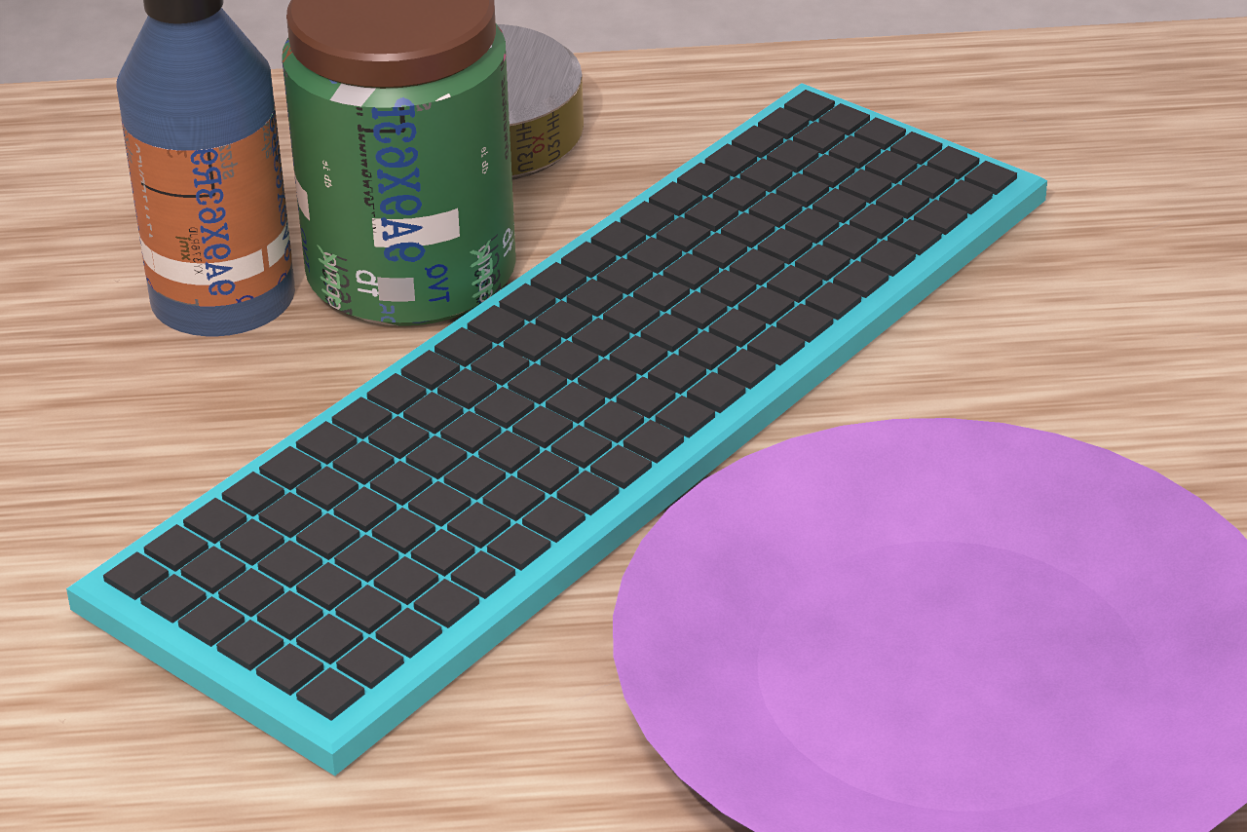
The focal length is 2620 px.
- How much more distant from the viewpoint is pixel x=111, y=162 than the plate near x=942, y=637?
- 25.5 cm
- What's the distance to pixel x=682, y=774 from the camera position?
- 83.0 cm
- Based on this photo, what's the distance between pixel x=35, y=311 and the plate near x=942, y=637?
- 40.6 cm
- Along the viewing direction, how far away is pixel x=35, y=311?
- 107.1 cm
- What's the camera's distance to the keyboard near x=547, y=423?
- 98.0 cm
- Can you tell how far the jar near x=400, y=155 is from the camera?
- 100.2 cm
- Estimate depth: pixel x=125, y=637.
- 90.8 cm
